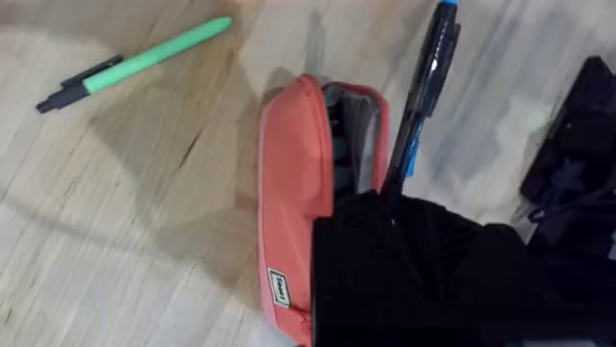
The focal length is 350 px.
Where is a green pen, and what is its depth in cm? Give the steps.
Position in the image: (101, 76)
Endpoints: (36, 107), (226, 16)
Size in the image = sqrt((226 - 36)**2 + (107 - 16)**2) = 211 px
Actual size ~ 14.4 cm
Depth = focal length * actual size / size in the image = 350 * 14.4 / 211 = 23.9 cm
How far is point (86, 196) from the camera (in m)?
0.257
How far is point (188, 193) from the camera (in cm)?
28.6
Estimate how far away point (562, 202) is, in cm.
46.7
